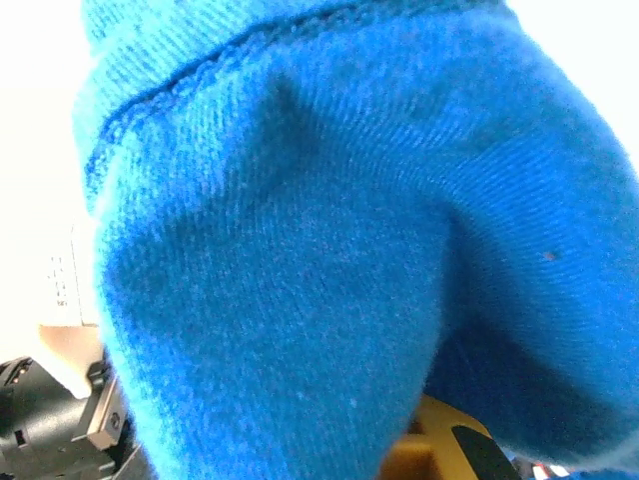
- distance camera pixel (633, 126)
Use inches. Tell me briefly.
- The estimated depth of pixel (633, 126) from the camera is 14.0 inches.
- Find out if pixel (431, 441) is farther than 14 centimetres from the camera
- nope
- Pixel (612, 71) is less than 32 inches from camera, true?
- yep
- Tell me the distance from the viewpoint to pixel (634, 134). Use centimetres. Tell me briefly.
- Pixel (634, 134) sits 35.2 centimetres from the camera.
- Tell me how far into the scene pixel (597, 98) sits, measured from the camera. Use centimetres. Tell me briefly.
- Along the camera's viewing axis, pixel (597, 98) is 38.8 centimetres out.
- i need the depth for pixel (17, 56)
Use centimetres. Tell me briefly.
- The z-distance from the camera to pixel (17, 56) is 57.7 centimetres.
